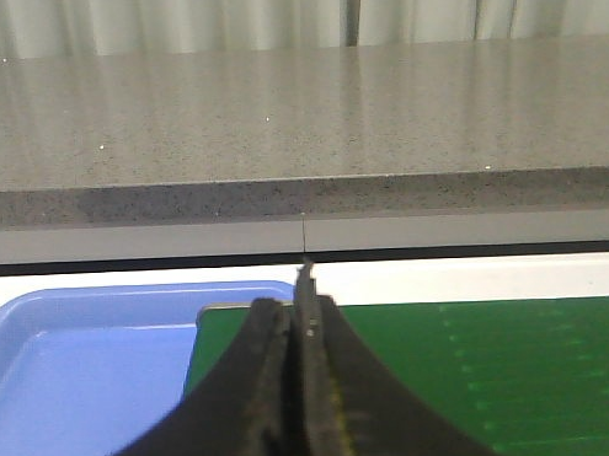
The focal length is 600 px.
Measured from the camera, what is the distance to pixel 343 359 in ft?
0.293

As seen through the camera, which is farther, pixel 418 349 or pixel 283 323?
pixel 418 349

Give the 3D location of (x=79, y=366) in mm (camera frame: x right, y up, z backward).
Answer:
(-179, -110, -485)

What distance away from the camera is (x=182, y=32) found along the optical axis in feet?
3.655

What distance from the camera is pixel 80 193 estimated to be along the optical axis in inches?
22.59

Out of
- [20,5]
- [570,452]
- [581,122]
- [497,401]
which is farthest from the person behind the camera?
[20,5]

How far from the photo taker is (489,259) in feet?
2.017

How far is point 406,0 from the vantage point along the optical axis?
3.686 feet

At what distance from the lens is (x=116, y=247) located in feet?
1.995

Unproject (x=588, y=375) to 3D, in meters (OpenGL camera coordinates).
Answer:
(0.166, -0.086, -0.364)

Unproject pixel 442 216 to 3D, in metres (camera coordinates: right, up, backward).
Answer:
(0.137, 0.011, -0.605)

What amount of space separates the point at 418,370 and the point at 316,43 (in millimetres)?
886

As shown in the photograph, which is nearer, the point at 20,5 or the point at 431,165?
the point at 431,165

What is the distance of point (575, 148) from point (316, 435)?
61.0cm

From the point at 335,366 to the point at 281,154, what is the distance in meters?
0.555

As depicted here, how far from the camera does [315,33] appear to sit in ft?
3.725

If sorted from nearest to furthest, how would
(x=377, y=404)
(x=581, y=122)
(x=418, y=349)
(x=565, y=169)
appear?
(x=377, y=404) < (x=418, y=349) < (x=565, y=169) < (x=581, y=122)

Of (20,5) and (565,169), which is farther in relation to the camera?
(20,5)

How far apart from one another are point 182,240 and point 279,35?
65.9 centimetres

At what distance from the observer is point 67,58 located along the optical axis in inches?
44.35

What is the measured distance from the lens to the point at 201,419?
7.3 centimetres

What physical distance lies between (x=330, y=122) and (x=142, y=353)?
0.373 meters

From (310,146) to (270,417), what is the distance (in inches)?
22.89
